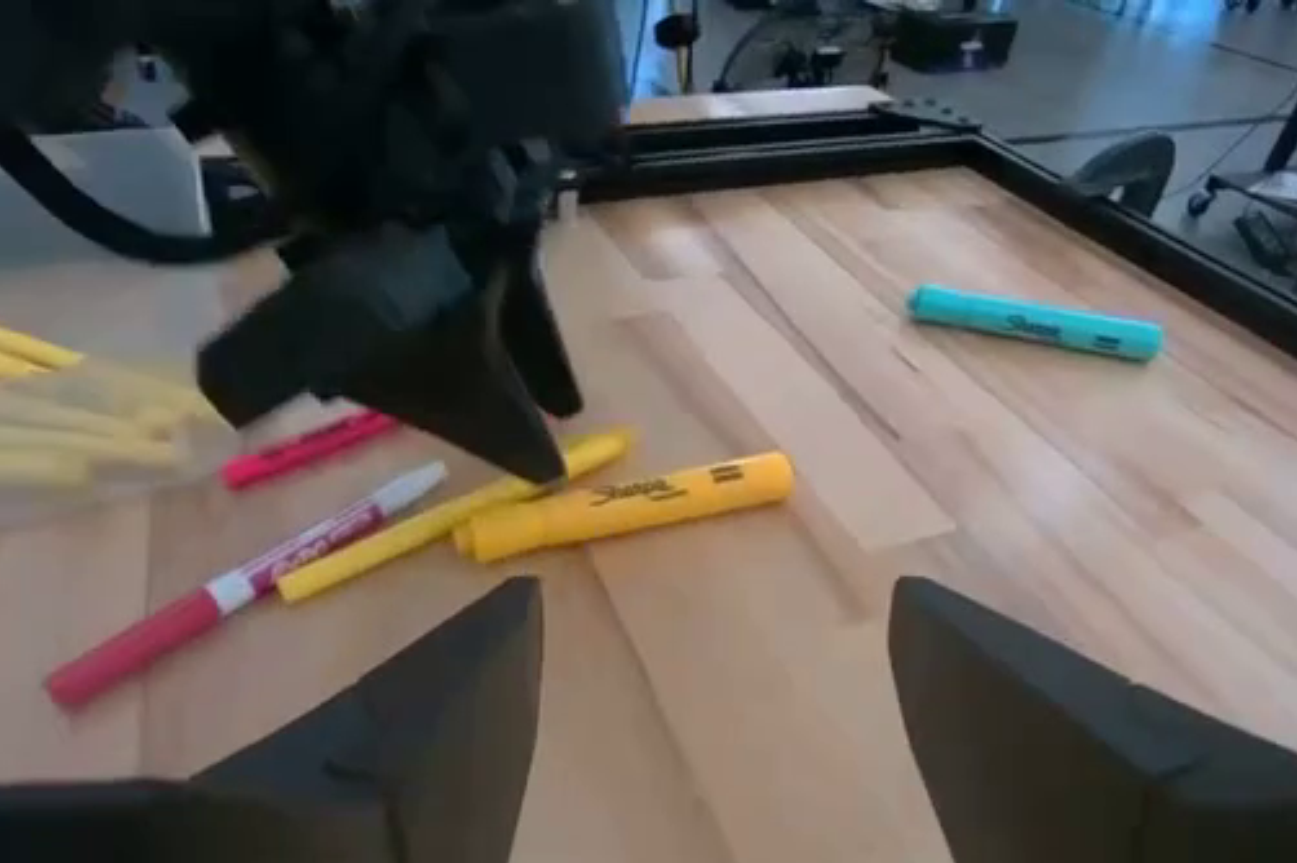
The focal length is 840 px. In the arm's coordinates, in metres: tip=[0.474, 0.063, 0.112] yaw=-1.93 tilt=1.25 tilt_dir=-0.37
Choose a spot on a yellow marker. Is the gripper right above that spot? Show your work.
Yellow marker: at (585, 515)
Spot straight below the gripper: below the image
Gap right in the image ≈ -0.026 m
Gap up in the image ≈ 0.138 m
Image right, in the arm's axes = (cos(yaw), sin(yaw)) = (cos(-1.93), sin(-1.93)) = (-0.352, -0.936)
Image up, in the arm's axes = (-sin(yaw), cos(yaw)) = (0.936, -0.352)
Move = gap right × image right + gap up × image up = -0.026 × (-0.352, -0.936) + 0.138 × (0.936, -0.352) = (0.138, -0.024) m
Goal = tip + move = (0.474, 0.063) + (0.138, -0.024) = (0.612, 0.039) m
Distance to move = √(0.138² + (-0.024)²) = 0.140 m
Lined up (within 0.02 m)? 0.140 ≥ 0.02, so no
